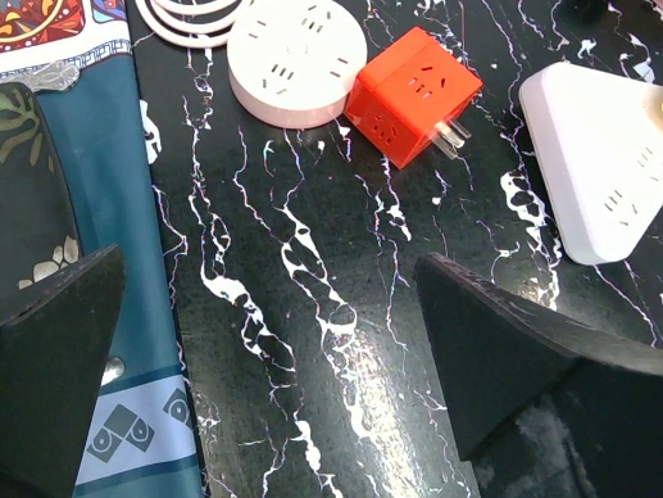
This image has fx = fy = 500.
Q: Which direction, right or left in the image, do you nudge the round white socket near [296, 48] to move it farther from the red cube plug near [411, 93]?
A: Left
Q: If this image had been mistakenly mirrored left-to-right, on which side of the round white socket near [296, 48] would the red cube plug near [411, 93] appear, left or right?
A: Left
